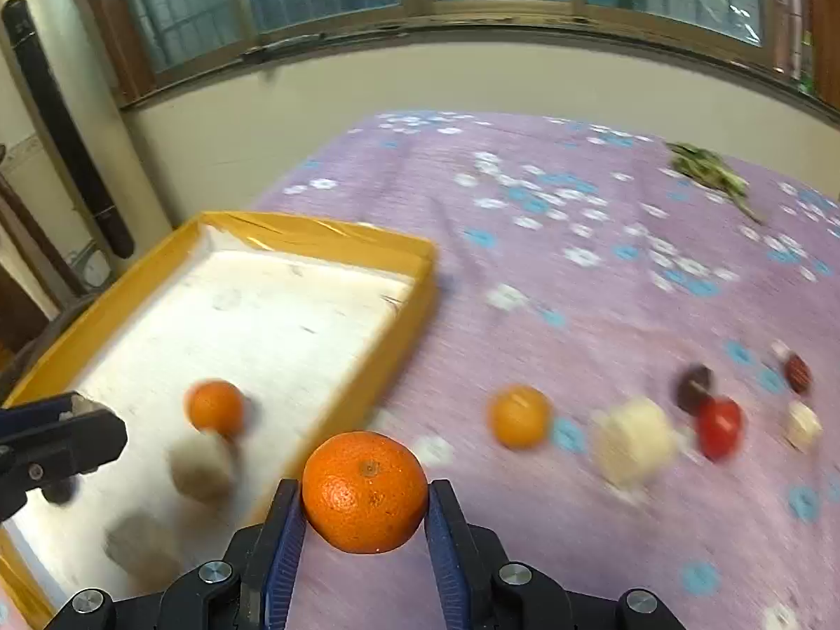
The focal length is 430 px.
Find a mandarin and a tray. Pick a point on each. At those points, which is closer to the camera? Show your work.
Mandarin: pixel (365, 491), depth ≈ 10.4 cm
Tray: pixel (399, 333), depth ≈ 24.0 cm
Depths: 10.4 < 24.0
Answer: mandarin
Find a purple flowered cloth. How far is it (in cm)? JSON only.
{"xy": [609, 305], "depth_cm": 25.3}
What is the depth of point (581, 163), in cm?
39.6
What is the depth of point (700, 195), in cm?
32.6
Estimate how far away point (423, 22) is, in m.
0.919
